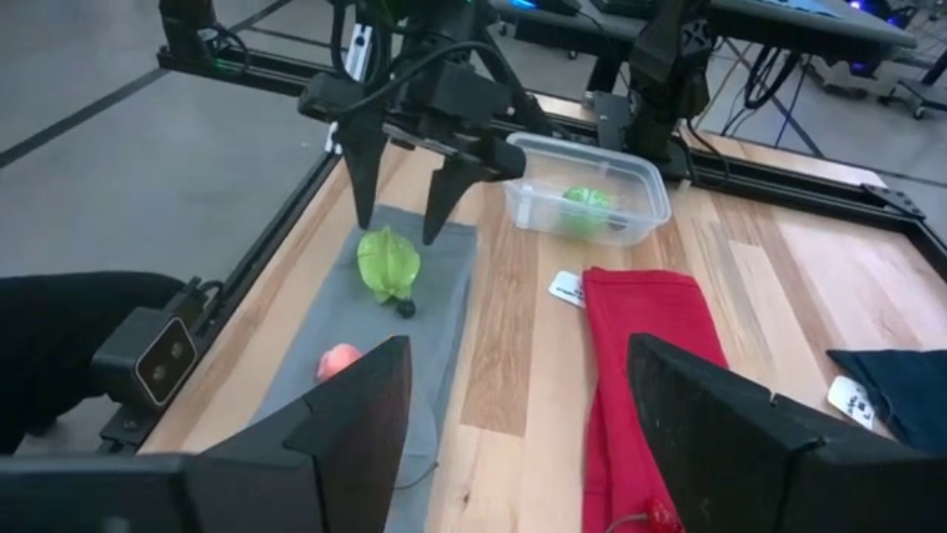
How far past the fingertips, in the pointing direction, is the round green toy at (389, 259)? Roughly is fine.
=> 26 cm
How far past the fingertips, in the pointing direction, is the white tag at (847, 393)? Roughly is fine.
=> 25 cm
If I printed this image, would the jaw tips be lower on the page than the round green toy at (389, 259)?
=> yes
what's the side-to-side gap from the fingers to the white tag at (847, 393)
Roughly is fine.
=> 31 cm to the right
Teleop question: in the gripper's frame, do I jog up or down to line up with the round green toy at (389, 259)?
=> down
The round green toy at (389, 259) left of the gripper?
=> yes
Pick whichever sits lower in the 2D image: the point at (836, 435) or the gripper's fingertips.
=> the point at (836, 435)
